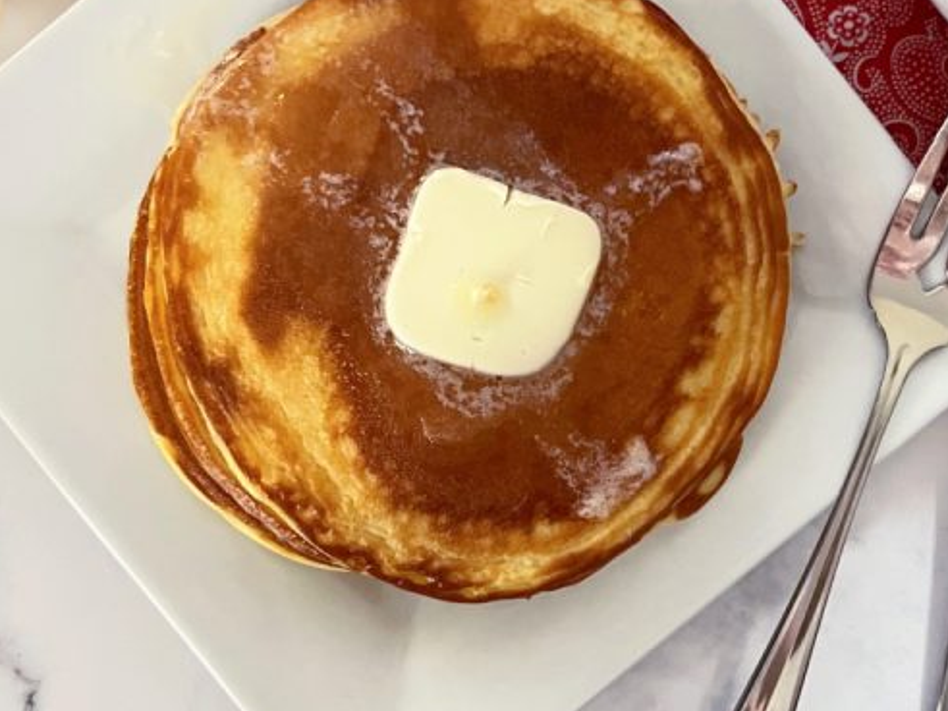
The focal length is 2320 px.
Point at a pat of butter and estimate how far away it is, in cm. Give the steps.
Position in the image: (489, 275)
Edge pixels: (387, 283), (597, 267)
Apparent size = √((597 − 387)² + (283 − 267)²) = 211 px
True size ≈ 4.4 cm
Depth = focal length × true size / apparent size = 2320 × 4.4 / 211 = 48.4 cm
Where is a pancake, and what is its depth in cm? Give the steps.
Position in the image: (333, 234)
Edge pixels: (153, 426), (755, 124)
Apparent size = √((755 − 153)² + (426 − 124)²) = 674 px
True size ≈ 14.2 cm
Depth = focal length × true size / apparent size = 2320 × 14.2 / 674 = 48.9 cm
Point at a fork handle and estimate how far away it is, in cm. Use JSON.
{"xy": [804, 615], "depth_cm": 52.5}
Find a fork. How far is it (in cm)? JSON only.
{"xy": [908, 342], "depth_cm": 51.1}
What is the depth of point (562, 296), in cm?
48.1
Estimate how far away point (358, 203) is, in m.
0.483
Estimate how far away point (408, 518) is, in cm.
48.6
